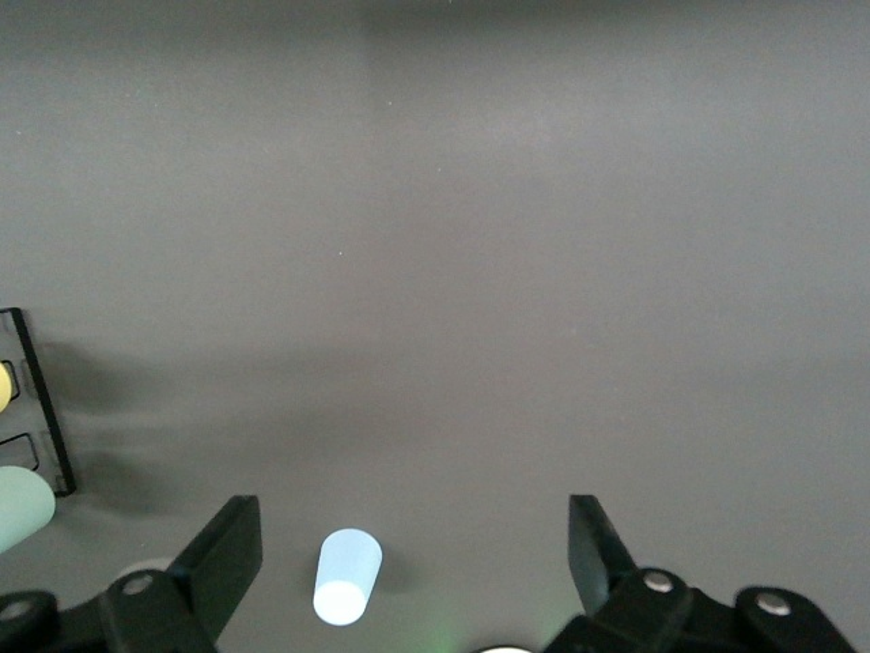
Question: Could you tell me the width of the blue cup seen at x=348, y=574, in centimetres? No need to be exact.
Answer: Somewhere near 7 centimetres.

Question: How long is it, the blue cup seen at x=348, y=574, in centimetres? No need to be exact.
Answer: around 11 centimetres

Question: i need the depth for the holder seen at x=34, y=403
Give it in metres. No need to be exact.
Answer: 0.59 metres from the camera.

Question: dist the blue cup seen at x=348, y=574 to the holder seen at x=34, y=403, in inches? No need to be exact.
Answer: Straight line: 16 inches.

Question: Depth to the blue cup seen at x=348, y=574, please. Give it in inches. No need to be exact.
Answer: The camera is 23 inches from the blue cup seen at x=348, y=574.

